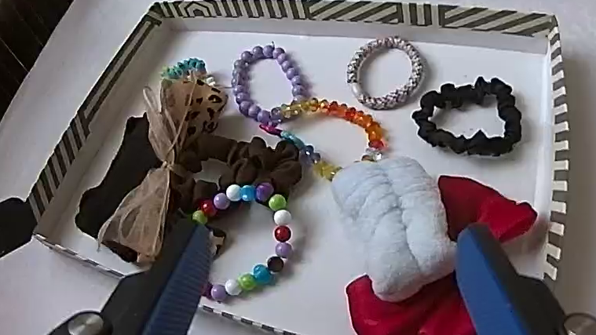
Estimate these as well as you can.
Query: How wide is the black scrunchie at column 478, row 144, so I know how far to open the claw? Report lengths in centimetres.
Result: 6.8
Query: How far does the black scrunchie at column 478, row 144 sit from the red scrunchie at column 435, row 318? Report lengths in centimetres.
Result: 10.3
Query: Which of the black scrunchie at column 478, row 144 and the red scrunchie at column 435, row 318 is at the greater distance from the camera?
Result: black scrunchie
